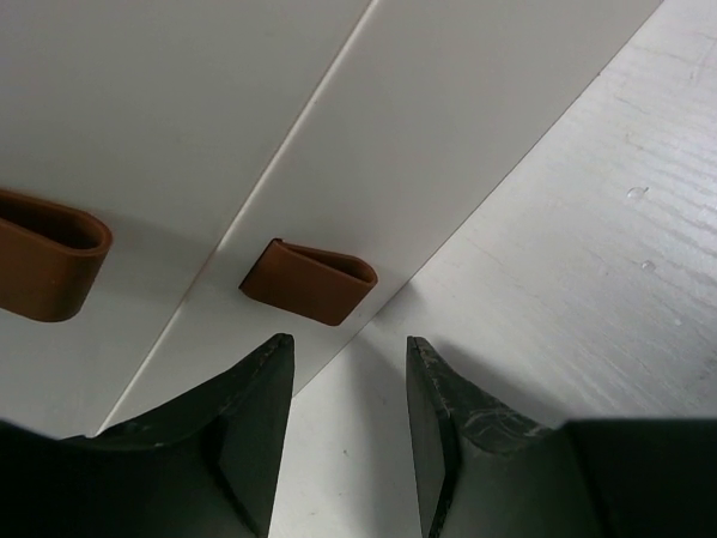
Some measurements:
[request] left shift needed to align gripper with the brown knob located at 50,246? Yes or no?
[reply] yes
